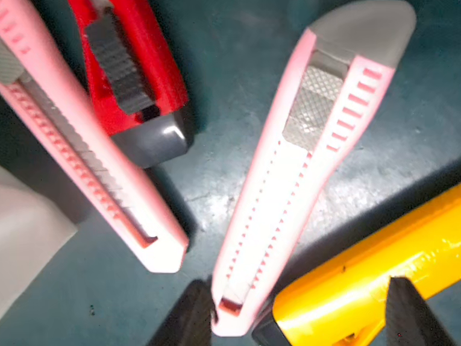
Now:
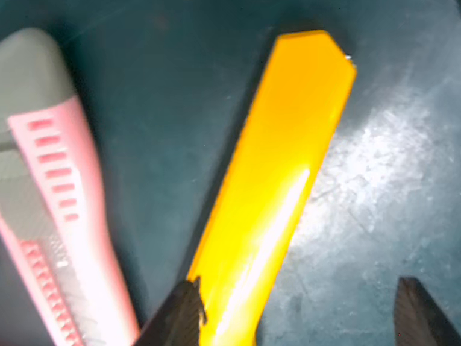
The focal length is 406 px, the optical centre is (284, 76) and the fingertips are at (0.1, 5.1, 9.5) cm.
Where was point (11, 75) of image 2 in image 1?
[380, 28]
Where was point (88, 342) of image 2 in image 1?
[259, 239]
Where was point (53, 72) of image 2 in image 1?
[405, 43]
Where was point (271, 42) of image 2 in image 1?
out of view
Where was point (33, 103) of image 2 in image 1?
[381, 57]
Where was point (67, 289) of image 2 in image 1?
[279, 193]
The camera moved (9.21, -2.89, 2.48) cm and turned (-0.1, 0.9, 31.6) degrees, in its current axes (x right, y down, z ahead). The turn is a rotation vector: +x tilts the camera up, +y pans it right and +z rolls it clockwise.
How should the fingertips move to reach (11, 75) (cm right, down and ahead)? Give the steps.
Match in image 1: (380, 28)
Lens distortion: small
With the camera's turn undone = (380, 28) rotated by (0.1, -0.9, -31.6) degrees = (334, -14)
Parallax in x = 334 - 11 = 323 px
Pixels from centre = 334 - 284 = 50 px
Depth = (focal length × move right - pixels from centre × move ahead) / parallax = (406 × 9.21 - 50 × 2.48) / 323 = (3739.26 - 124) / 323 = 3615.26 / 323 = 11.2 cm
Right of the camera = (x - centre x) × depth / focal length = (11 - 284) × 11.2 / 406 = -7.5 cm
Down from the camera = (y - centre y) × depth / focal length = (75 - 76) × 11.2 / 406 = 0.0 cm
Offset = (right, down, depth) - fingertips = (-7.5, 0.0, 11.2) - (0.1, 5.1, 9.5) = (-7.6, -5.1, 1.7) cm
Between the fingers? no
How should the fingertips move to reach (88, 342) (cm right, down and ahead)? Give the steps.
Match in image 1: (259, 239)
Lens distortion: small
With the camera's turn undone = (259, 239) rotated by (0.1, -0.9, -31.6) degrees = (342, 229)
Parallax in x = 342 - 88 = 254 px
Pixels from centre = 342 - 284 = 58 px
Depth = (focal length × move right - pixels from centre × move ahead) / parallax = (406 × 9.21 - 58 × 2.48) / 254 = (3739.26 - 143.84) / 254 = 3595.42 / 254 = 14.2 cm
Right of the camera ≈ -6.9 cm
Down from the camera ≈ 8.7 cm
Offset = (right, down, depth) - fingertips = (-6.9, 8.7, 14.2) - (0.1, 5.1, 9.5) = (-7.0, 3.6, 4.7) cm
Between the fingers? no
